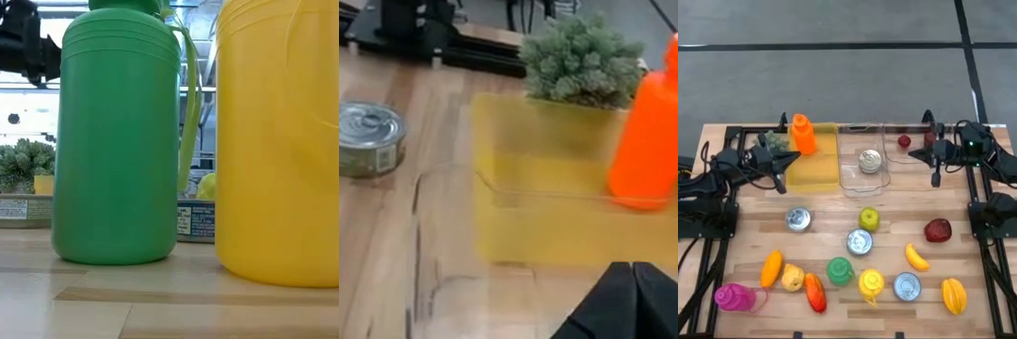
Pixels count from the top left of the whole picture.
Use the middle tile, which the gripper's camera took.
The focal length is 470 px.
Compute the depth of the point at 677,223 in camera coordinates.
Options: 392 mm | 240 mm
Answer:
392 mm
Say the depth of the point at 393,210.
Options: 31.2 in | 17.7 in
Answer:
17.7 in
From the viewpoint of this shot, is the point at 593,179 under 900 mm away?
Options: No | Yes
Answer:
Yes
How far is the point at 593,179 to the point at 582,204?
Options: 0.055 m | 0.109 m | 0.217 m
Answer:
0.055 m
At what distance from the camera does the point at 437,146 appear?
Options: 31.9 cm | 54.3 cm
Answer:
54.3 cm
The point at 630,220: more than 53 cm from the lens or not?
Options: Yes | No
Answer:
No
